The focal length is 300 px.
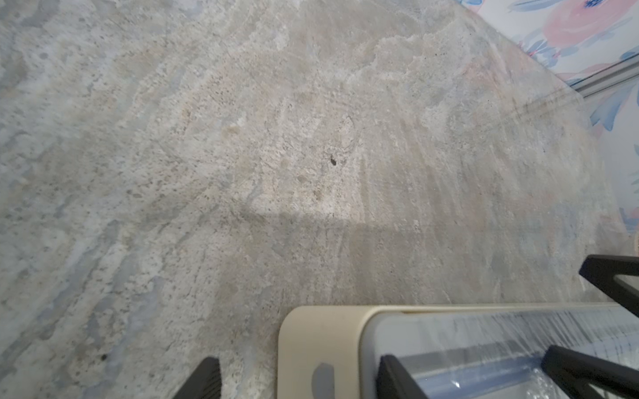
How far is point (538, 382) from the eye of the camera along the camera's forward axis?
0.15 metres

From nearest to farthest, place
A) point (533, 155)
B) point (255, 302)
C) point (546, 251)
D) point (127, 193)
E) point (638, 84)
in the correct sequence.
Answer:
1. point (127, 193)
2. point (255, 302)
3. point (546, 251)
4. point (533, 155)
5. point (638, 84)

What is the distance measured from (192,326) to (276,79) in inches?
5.21

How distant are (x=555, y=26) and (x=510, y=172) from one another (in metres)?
0.33

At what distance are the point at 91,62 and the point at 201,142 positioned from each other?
0.05 m

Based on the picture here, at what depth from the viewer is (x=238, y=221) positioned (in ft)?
0.47

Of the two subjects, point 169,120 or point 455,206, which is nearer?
point 169,120

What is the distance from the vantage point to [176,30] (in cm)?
14.6

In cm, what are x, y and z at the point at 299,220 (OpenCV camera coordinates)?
(-1.2, 1.1, 16.4)

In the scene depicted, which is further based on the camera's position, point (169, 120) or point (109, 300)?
point (169, 120)

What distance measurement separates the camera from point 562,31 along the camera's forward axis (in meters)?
0.52

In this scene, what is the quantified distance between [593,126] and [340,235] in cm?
77.1

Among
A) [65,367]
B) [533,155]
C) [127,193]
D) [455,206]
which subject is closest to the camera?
[65,367]

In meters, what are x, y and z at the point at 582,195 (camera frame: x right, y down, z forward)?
(0.399, -0.006, 0.483)

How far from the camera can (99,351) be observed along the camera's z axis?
10.1 centimetres

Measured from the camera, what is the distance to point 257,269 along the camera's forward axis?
5.64 inches

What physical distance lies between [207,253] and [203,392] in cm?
6.4

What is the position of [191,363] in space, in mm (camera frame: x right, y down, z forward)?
(-52, 62, 118)

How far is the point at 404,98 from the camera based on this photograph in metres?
0.25

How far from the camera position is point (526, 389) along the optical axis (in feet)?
0.46

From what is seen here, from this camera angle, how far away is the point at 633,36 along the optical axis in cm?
56.1

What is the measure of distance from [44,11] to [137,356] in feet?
0.44

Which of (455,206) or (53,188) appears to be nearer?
(53,188)
